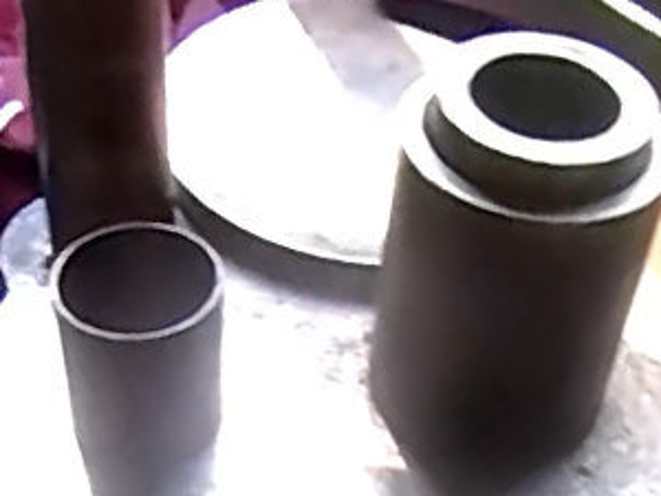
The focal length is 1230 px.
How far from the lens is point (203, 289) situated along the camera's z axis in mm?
504

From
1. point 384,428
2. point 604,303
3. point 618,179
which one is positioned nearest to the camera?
point 618,179

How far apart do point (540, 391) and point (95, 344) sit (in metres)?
0.193

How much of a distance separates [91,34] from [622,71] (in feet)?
0.750

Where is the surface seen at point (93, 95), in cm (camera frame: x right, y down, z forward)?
(-10.9, -7.0, 57.4)

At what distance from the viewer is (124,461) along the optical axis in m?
0.554

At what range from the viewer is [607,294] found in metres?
0.516

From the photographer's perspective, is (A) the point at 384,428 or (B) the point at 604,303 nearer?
(B) the point at 604,303

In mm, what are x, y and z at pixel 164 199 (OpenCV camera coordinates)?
(-85, -25, 636)

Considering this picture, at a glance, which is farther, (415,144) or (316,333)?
(316,333)

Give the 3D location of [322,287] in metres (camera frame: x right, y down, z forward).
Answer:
(-0.004, 0.020, 0.622)

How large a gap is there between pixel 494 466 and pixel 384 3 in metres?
0.371

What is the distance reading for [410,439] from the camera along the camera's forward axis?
557 mm

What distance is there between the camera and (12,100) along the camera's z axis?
828 mm

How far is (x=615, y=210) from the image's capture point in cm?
47.1

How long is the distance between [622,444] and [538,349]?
0.079 metres

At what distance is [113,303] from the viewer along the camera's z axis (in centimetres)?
49.4

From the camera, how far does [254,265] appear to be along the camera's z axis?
63.3cm

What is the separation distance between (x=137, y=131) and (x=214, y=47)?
18.5cm

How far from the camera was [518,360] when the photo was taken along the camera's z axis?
20.87 inches

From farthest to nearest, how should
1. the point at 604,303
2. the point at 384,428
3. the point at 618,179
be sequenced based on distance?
the point at 384,428 → the point at 604,303 → the point at 618,179

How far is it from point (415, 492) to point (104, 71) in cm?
23.5

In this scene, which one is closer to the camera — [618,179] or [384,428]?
[618,179]
